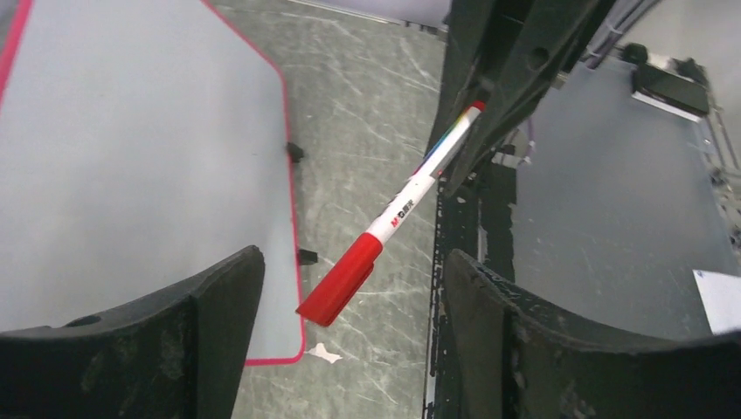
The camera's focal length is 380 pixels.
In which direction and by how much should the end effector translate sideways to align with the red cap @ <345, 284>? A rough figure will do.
3 mm to the left.
